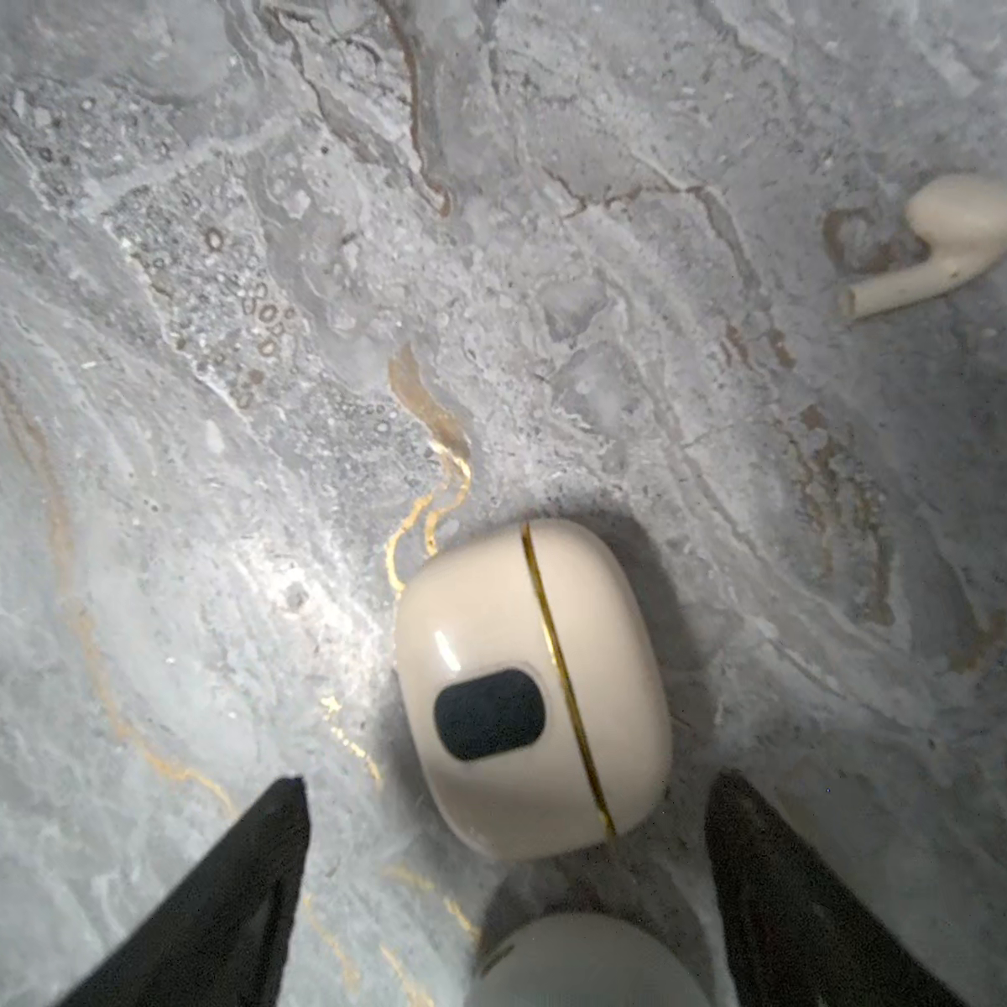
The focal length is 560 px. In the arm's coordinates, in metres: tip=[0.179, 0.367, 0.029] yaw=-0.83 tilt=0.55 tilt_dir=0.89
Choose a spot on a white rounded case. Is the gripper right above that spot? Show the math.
White rounded case: pixel (584, 960)
Spot straight below the gripper: (515, 813)
Offset right in the picture ≈ 0.012 m
Offset up in the picture ≈ -0.025 m
Picture right, in the arm's axes = (cos(yaw), sin(yaw)) = (cos(-0.83), sin(-0.83)) = (0.675, -0.738)
Picture up, in the arm's axes = (-sin(yaw), cos(yaw)) = (0.738, 0.675)
Move = offset right * picture right + offset up * picture up = 0.012 * (0.675, -0.738) + (-0.025) * (0.738, 0.675) = (-0.010, -0.026) m
Target = tip + move = (0.179, 0.367) + (-0.010, -0.026) = (0.169, 0.341) m
Distance to move = sqrt((-0.010)^2 + (-0.026)^2) = 0.028 m
Lined up (within 0.02 m)? 0.028 >= 0.02, so no
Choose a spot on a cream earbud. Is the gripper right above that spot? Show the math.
Cream earbud: pixel (950, 242)
Spot straight below the gripper: (515, 813)
Offset right in the picture ≈ 0.080 m
Offset up in the picture ≈ 0.095 m
Picture right, in the arm's axes = (cos(yaw), sin(yaw)) = (cos(-0.83), sin(-0.83)) = (0.675, -0.738)
Picture up, in the arm's axes = (-sin(yaw), cos(yaw)) = (0.738, 0.675)
Move = offset right * picture right + offset up * picture up = 0.080 * (0.675, -0.738) + 0.095 * (0.738, 0.675) = (0.124, 0.005) m
Target = tip + move = (0.179, 0.367) + (0.124, 0.005) = (0.303, 0.372) m
Distance to move = sqrt(0.124^2 + 0.005^2) = 0.124 m
Lined up (within 0.02 m)? 0.124 >= 0.02, so no
